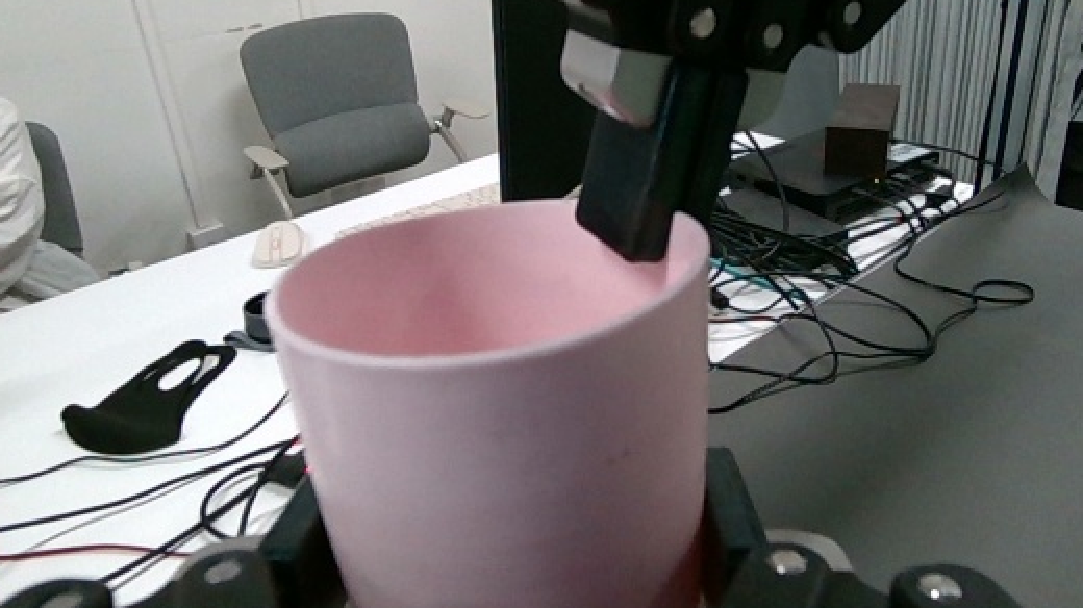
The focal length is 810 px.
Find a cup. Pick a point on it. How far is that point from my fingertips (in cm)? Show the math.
Where the fingertips would meet: pixel (530, 519), depth ~ 16.4 cm
Cup: pixel (494, 373), depth ~ 9.1 cm
Forward = object depth - fingertip depth = 9.1 - 16.4 = -7.3 cm
Right of the fingertips ~ 0.1 cm
Down from the fingertips ~ -4.4 cm
Straight-line distance = sqrt(forward**2 + right**2 + down**2) = sqrt((-7.3)**2 + 0.1**2 + (-4.4)**2) = 8.5 cm
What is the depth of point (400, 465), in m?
0.10
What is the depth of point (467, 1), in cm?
253.7
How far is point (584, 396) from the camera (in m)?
0.10
